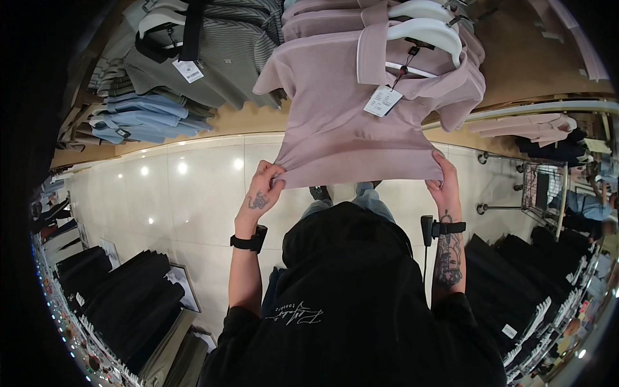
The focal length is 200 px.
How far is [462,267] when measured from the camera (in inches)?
14.15

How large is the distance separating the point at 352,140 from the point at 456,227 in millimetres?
404

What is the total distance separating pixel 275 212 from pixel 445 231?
3.747 ft

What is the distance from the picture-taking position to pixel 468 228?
5.572 ft

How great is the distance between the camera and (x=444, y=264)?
1.257 ft

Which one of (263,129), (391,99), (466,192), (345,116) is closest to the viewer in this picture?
(391,99)

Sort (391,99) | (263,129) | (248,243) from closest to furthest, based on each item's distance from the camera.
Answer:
(391,99)
(248,243)
(263,129)

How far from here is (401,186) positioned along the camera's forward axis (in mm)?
1407

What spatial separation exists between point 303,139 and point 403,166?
0.31 metres

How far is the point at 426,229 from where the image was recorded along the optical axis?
41.7 cm

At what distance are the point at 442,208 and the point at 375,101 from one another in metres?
0.28

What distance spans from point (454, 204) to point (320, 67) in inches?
15.74

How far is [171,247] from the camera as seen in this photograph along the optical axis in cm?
139.2

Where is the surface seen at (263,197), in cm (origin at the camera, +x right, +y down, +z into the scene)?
(-14.5, -0.7, 40.3)

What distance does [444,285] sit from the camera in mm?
371

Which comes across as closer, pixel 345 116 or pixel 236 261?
pixel 236 261

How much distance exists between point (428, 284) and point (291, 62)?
0.57 metres

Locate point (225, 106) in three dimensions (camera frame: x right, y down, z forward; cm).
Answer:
(-74.7, -66.0, 112.2)

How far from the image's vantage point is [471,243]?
5.647 ft

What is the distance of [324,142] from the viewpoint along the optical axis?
60.4 centimetres

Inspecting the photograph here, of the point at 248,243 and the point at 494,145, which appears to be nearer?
the point at 248,243

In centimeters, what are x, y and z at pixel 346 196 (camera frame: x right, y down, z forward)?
(10.2, -2.7, 143.0)

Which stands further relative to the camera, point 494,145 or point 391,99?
point 494,145
